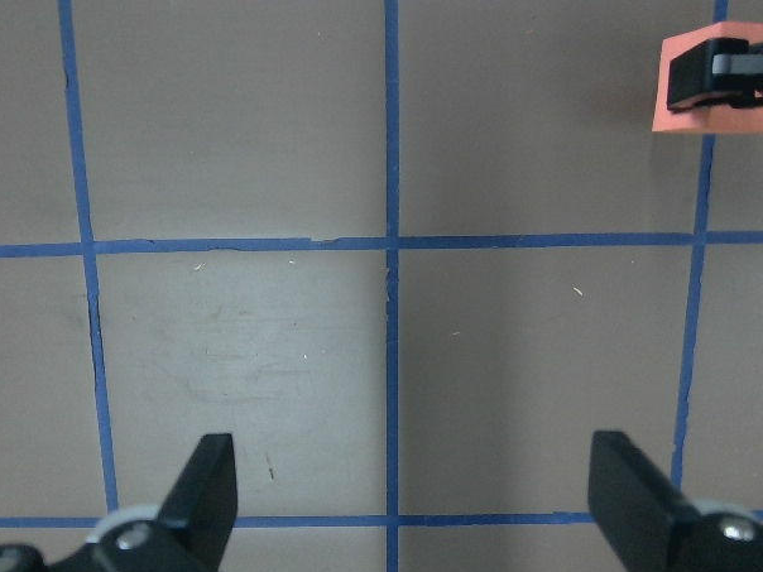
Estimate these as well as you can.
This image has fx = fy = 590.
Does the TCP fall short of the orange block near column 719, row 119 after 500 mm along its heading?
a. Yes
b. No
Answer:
b.
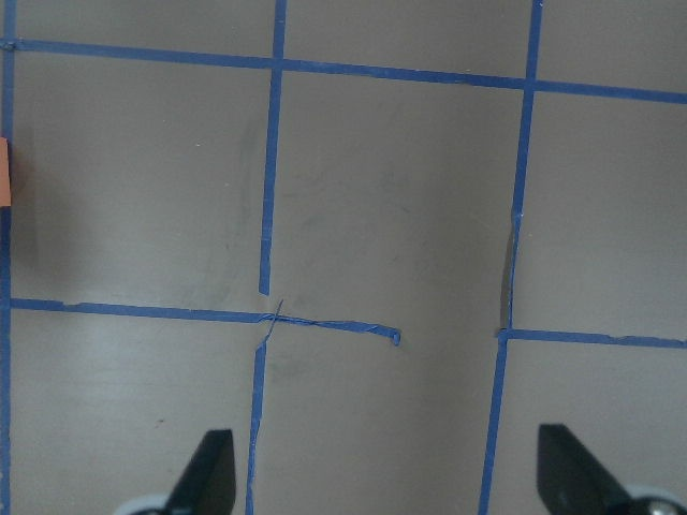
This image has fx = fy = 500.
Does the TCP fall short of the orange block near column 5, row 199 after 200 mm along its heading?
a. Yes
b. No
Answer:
a.
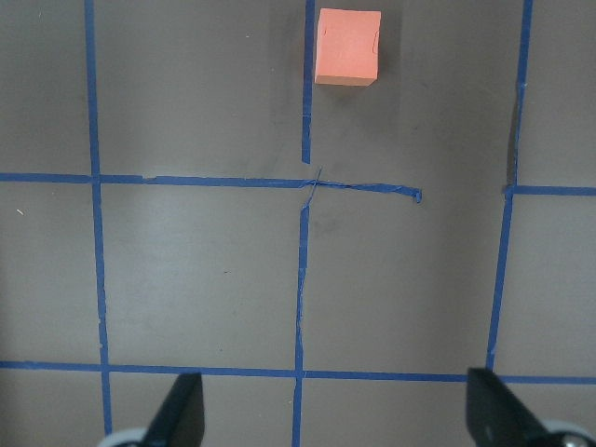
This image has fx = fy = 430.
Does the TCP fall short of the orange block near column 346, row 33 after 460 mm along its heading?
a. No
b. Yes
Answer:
a.
